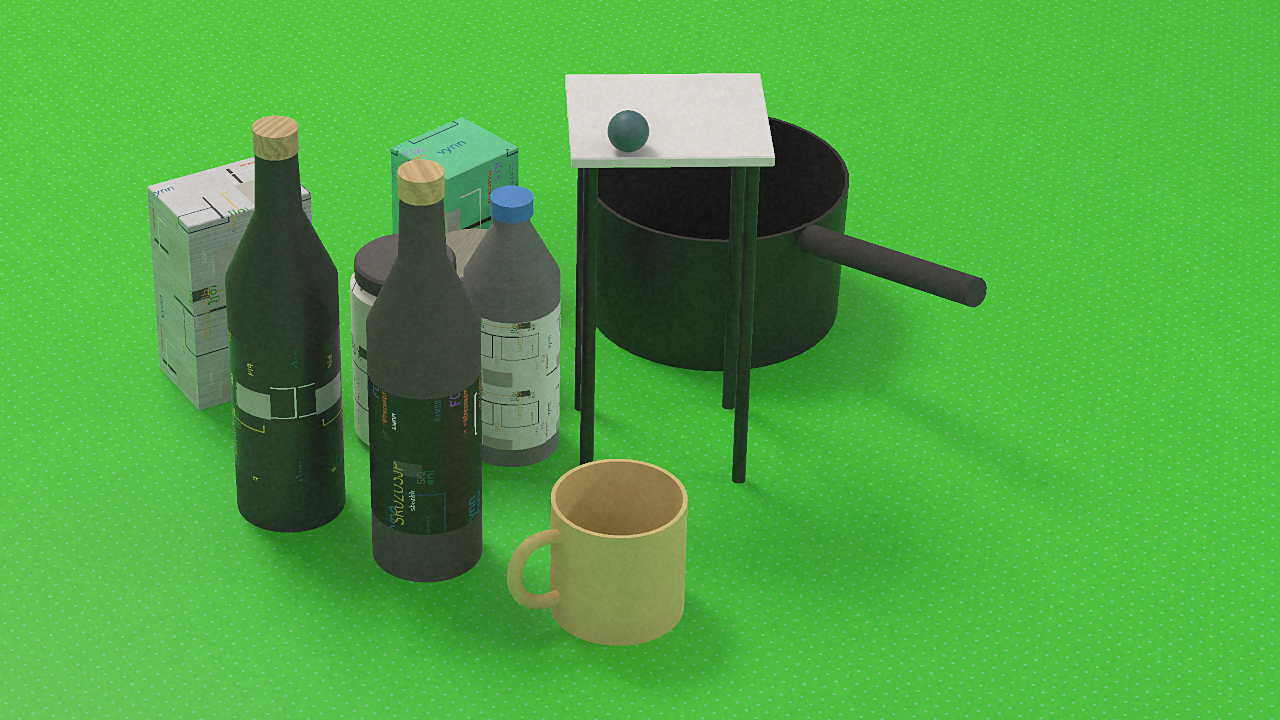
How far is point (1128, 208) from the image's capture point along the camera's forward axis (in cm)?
273.5

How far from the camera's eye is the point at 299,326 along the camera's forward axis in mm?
2248

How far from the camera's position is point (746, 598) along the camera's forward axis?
228.4 cm

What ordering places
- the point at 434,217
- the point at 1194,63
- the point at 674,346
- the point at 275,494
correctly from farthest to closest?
the point at 1194,63
the point at 674,346
the point at 275,494
the point at 434,217

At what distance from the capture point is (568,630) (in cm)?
224.8

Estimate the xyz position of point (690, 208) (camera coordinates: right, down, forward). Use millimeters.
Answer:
(40, -120, 2663)

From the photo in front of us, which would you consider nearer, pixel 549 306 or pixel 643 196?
pixel 549 306

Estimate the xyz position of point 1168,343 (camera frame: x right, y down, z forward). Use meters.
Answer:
(0.403, -0.013, 2.565)

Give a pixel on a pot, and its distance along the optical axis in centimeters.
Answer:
(688,277), 247.5 centimeters

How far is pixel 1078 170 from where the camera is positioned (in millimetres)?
2786

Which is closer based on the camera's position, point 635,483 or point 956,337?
point 635,483

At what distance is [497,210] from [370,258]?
106 millimetres

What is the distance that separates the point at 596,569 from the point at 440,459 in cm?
13.0

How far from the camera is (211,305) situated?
7.939ft

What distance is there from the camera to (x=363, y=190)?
2734 millimetres

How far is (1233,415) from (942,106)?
501 mm

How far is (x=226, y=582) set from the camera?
2287 millimetres

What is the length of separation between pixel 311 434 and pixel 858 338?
0.48m
